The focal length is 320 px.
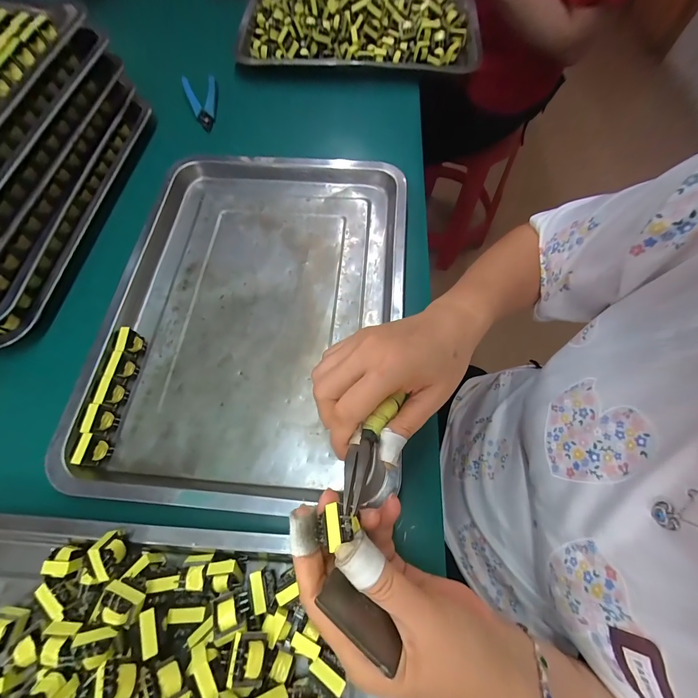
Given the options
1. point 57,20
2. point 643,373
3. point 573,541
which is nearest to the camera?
point 643,373

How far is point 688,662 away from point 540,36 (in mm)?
933

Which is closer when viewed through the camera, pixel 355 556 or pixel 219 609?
pixel 355 556

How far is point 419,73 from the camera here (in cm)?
48.6

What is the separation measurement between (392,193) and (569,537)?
0.38 metres

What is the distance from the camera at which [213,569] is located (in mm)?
222

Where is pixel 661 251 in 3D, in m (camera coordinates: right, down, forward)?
(0.195, -0.061, 0.200)

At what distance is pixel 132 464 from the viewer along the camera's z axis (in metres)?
0.27

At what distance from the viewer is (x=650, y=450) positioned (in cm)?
19.6

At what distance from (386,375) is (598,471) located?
16.9 centimetres

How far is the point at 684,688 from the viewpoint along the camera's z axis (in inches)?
6.60

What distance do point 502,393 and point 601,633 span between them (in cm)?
22.9

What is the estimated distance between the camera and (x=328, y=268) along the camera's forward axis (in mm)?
354

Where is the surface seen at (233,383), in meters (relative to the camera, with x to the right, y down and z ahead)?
(-0.110, 0.033, 0.305)

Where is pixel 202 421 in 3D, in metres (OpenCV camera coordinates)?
(-0.133, 0.066, 0.289)

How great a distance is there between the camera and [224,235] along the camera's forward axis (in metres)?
0.38

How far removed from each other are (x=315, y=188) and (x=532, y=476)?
0.40 meters

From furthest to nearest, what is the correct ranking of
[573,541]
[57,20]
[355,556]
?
[57,20] > [573,541] > [355,556]

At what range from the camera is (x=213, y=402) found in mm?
297

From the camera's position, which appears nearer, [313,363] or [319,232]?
[313,363]

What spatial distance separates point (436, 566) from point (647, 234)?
0.891ft

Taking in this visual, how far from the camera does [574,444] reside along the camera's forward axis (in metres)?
0.24

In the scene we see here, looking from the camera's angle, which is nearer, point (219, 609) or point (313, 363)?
point (219, 609)
